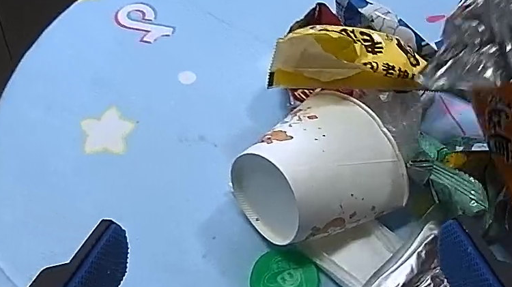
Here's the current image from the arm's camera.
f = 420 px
If I drew a straight line from the green lid @ (284, 281) to the yellow wrapper @ (333, 57), how long would it be? In centimetres, please.
Answer: 12.5 centimeters.
Judging by the image, how wide do you think the white paper cup @ (330, 171) is? In centimetres, please.
Answer: 9.0 centimeters.
Along the viewing direction, how far away is the white paper cup @ (330, 171)? In centimetres, please.
Answer: 20.2 centimeters.
